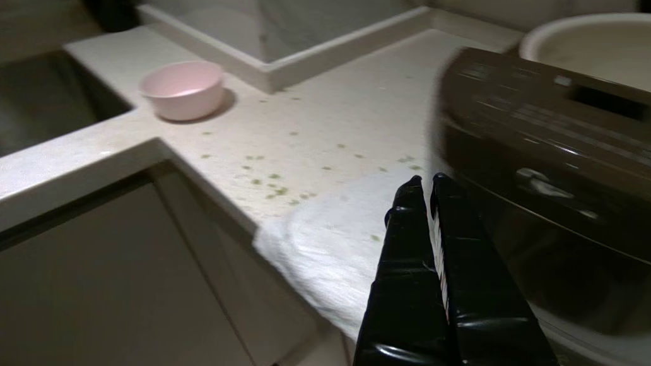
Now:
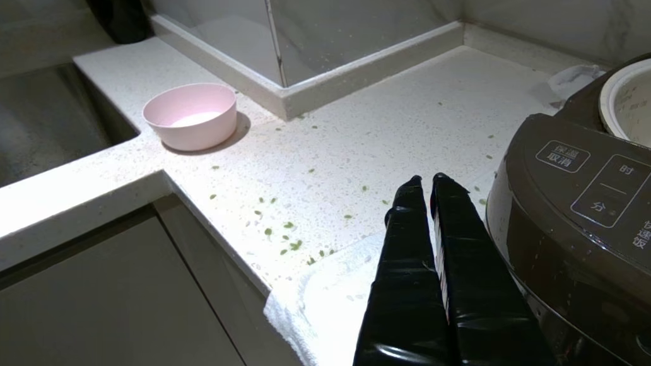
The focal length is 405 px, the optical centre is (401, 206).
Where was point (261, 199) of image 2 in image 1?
[249, 157]
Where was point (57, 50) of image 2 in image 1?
[47, 38]
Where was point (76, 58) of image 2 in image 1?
[67, 45]
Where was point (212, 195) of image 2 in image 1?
[205, 156]
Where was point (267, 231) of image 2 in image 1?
[255, 181]
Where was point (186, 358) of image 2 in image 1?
[181, 322]
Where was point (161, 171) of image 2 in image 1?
[157, 138]
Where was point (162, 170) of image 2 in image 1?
[158, 137]
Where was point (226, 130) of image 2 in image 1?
[214, 103]
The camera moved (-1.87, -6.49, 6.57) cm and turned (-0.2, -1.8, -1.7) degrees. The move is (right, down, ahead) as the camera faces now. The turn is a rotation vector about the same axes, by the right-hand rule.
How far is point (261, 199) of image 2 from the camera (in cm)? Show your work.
In image 1: (249, 157)
Lens distortion: small
Without the rotation = (249, 157) rotated by (0.2, 1.8, 1.7) degrees = (265, 152)
Parallax in y = 152 - 199 = -47 px
Pixels from centre = 152 - 206 = -54 px
Depth = (focal length · move down - pixels from centre · move ahead) / parallax = (405 · (-6.49) - (-54) · 6.57) / (-47) = (-2628.45 - (-354.78)) / (-47) = -2273.67 / (-47) = 48.4 cm
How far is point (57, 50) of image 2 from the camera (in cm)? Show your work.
In image 1: (47, 38)
Lens distortion: small
Without the rotation = (47, 38) rotated by (0.2, 1.8, 1.7) degrees = (73, 31)
Parallax in y = 31 - 50 = -19 px
Pixels from centre = 31 - 206 = -175 px
Depth = (focal length · move down - pixels from centre · move ahead) / parallax = (405 · (-6.49) - (-175) · 6.57) / (-19) = (-2628.45 - (-1149.75)) / (-19) = -1478.7 / (-19) = 77.8 cm
